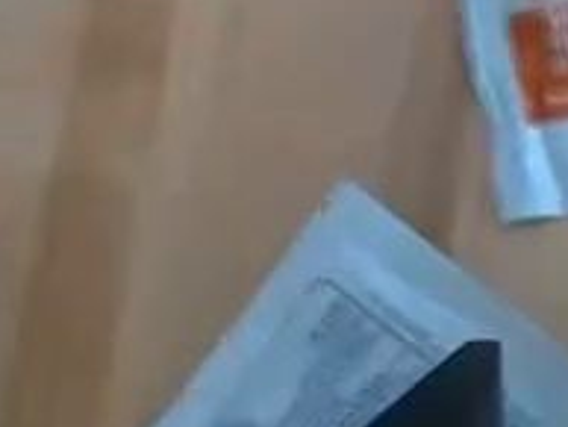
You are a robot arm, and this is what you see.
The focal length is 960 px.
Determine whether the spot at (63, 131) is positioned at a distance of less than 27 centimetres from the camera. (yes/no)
yes
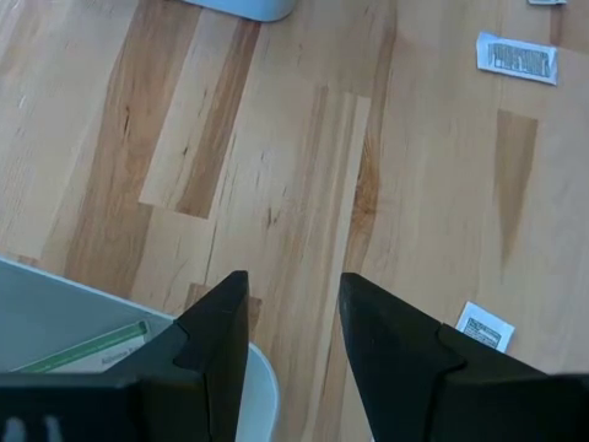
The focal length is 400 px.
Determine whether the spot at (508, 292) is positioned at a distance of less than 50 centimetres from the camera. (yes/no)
yes
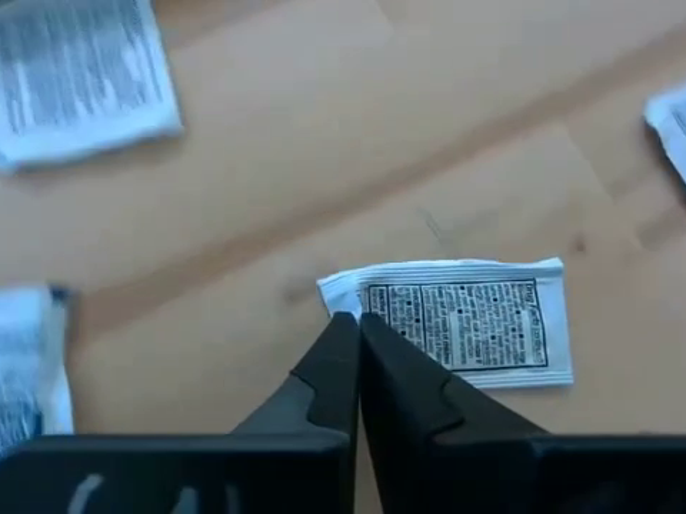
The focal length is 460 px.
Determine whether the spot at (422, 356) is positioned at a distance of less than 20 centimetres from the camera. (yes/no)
yes
